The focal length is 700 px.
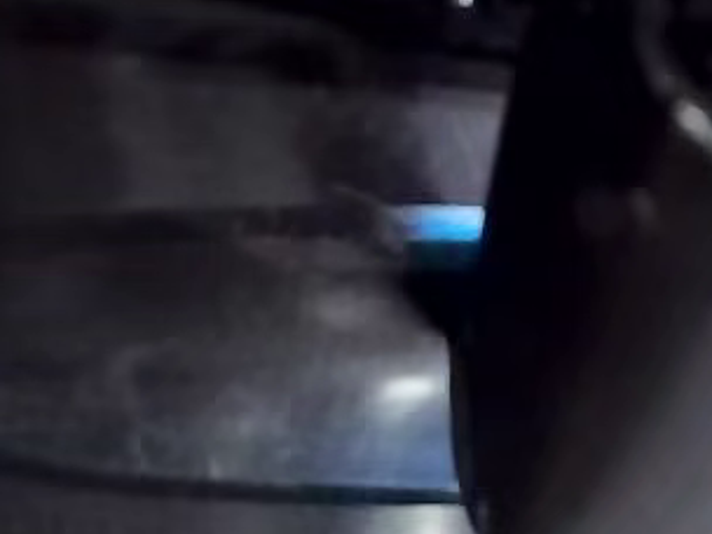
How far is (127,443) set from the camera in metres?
0.094

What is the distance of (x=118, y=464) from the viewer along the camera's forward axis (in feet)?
0.311

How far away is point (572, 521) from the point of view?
3.06 inches

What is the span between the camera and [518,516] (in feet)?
0.266

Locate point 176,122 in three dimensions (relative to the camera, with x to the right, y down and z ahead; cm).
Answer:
(-2.2, -1.7, 8.3)

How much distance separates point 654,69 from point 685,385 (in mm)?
27

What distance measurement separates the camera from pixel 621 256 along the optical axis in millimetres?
59

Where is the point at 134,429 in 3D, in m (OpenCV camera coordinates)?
(-0.029, 0.021, 0.094)

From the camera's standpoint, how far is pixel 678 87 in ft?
0.167

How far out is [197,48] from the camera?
0.080 meters

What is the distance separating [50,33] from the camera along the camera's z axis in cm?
7.4

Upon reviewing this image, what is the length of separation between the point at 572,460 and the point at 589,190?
0.029m

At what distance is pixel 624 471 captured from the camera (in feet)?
0.234

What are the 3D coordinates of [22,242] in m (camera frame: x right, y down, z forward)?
(-0.044, -0.003, 0.090)

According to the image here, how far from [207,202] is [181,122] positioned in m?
0.011
